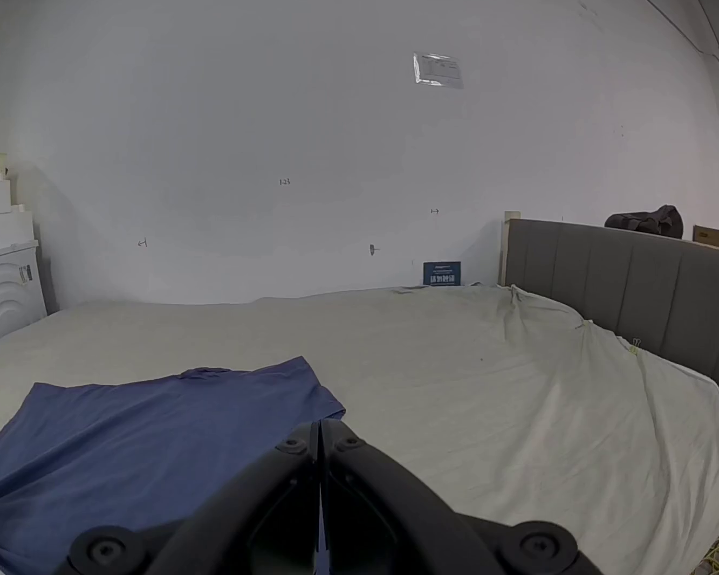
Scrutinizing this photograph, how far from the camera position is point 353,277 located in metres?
1.240

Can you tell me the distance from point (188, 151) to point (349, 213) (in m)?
0.705

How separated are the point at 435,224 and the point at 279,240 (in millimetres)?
642

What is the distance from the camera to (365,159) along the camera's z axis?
114.3 cm

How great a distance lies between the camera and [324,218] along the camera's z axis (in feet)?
3.845

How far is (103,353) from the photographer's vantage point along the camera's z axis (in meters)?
0.603

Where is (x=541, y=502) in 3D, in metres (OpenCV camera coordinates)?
(0.235, 0.263, 0.278)

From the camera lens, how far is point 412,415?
473 mm

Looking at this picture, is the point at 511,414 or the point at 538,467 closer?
the point at 538,467

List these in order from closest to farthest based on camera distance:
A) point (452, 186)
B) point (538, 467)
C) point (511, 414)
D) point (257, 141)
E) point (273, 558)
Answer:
1. point (273, 558)
2. point (538, 467)
3. point (511, 414)
4. point (257, 141)
5. point (452, 186)

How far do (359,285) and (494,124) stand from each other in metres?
0.952

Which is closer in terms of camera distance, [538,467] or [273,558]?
[273,558]

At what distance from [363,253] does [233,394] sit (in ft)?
2.754

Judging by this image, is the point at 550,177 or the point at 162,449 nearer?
the point at 162,449

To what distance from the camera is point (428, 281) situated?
129.4cm

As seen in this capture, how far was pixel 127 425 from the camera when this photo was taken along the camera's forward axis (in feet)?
1.212

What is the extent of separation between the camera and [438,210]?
123.3cm

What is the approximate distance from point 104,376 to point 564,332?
1142mm

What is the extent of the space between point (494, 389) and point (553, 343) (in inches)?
10.89

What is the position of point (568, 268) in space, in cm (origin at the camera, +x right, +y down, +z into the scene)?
(66.7, -6.1, 83.7)

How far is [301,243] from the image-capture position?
117.9cm

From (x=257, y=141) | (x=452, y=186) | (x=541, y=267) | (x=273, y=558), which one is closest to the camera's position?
(x=273, y=558)

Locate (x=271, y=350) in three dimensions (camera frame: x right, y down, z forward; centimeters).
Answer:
(-20.9, 15.1, 70.0)
